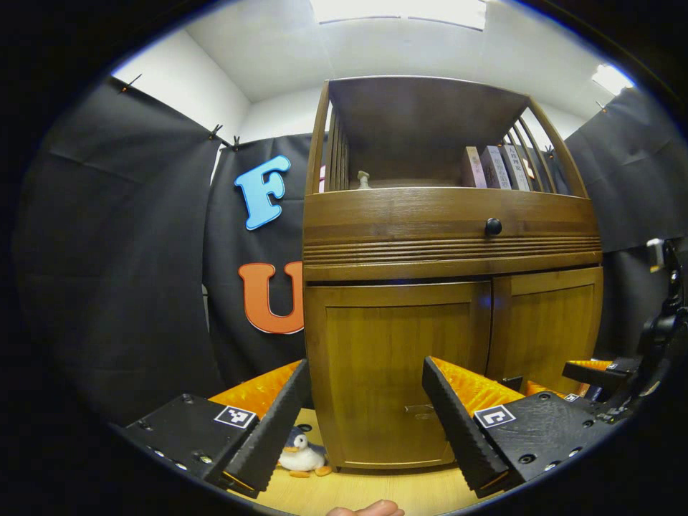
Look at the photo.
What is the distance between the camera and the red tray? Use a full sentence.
I'd need a view that shows the red tray, and this one doesn't.

150 mm: is the point at (516,340) farther than that from the camera?
Yes

Point to a round dark knob, then give the depth in millimeters.
(493,226), 262 mm

